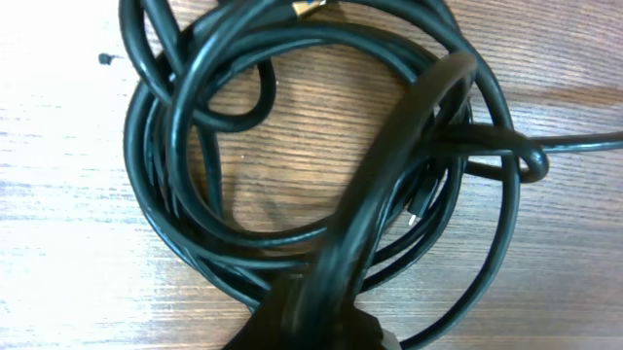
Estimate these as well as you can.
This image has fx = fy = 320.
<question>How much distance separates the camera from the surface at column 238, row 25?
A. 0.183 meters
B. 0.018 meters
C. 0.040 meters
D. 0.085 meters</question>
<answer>D. 0.085 meters</answer>
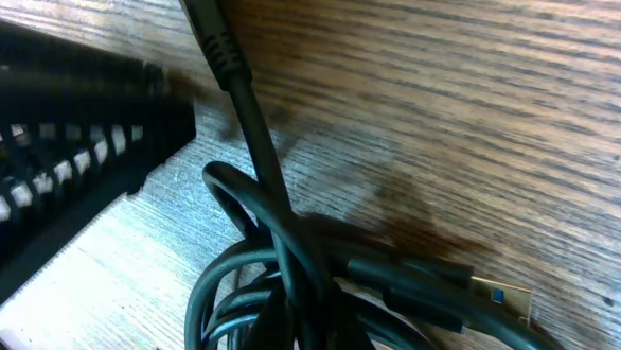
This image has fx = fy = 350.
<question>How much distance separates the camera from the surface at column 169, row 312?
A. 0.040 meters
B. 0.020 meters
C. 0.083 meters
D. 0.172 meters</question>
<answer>D. 0.172 meters</answer>
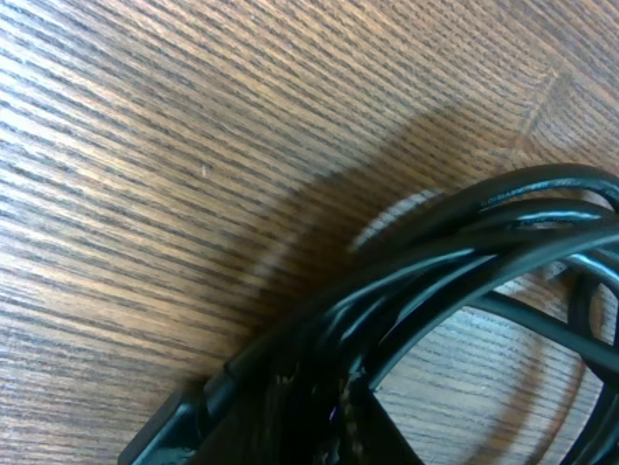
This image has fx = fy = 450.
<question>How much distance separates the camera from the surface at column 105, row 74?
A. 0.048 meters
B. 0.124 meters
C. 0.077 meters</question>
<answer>C. 0.077 meters</answer>
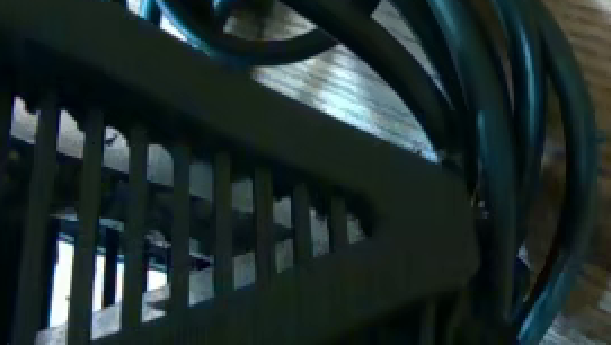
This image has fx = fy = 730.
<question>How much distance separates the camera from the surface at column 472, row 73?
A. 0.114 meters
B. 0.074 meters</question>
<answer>A. 0.114 meters</answer>
